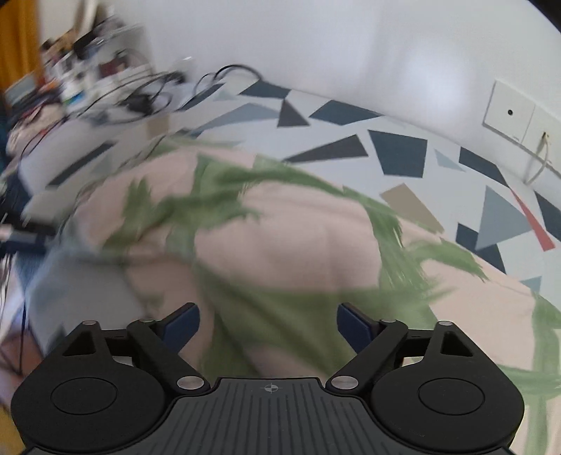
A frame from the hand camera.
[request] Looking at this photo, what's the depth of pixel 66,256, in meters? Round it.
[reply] 0.25m.
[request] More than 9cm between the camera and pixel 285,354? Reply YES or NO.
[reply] YES.
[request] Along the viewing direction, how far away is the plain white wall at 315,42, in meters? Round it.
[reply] 0.39m.
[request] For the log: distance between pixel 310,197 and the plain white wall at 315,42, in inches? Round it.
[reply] 15in.
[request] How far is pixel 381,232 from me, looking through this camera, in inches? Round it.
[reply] 9in.
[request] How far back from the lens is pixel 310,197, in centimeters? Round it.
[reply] 27cm.
